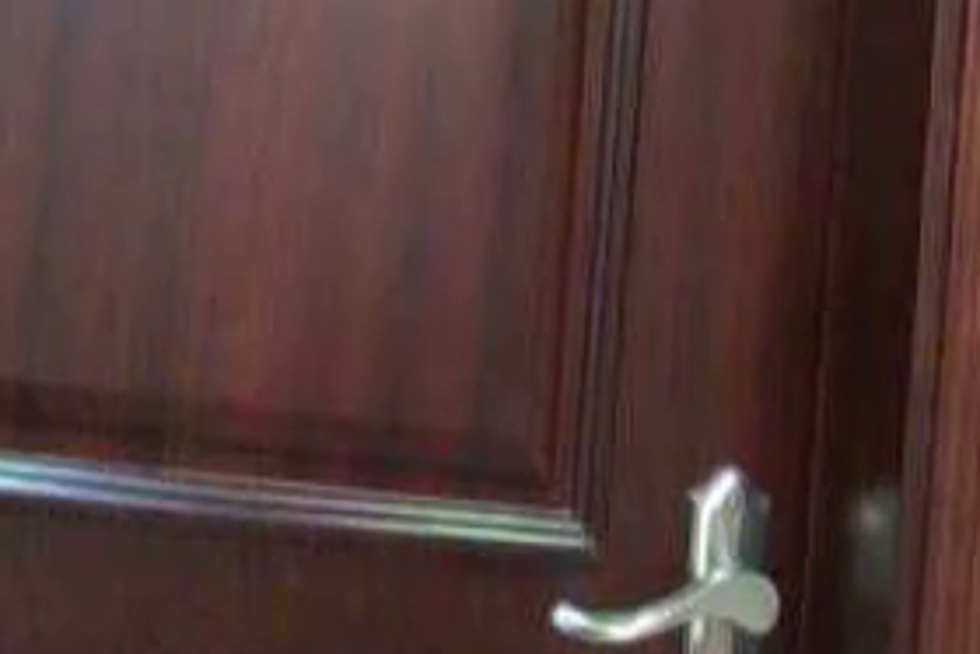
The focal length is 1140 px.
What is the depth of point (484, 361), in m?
0.58
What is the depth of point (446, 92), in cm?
58.1
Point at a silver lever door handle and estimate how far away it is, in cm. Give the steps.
Position in the image: (743, 596)
Endpoints: (551, 618), (777, 600)
Size in pixels = √((777 − 551)² + (618 − 600)²) = 227 px
True size ≈ 11.2 cm
Depth = focal length × true size / size in pixels = 1140 × 11.2 / 227 = 56.2 cm
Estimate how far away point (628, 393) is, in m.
0.59
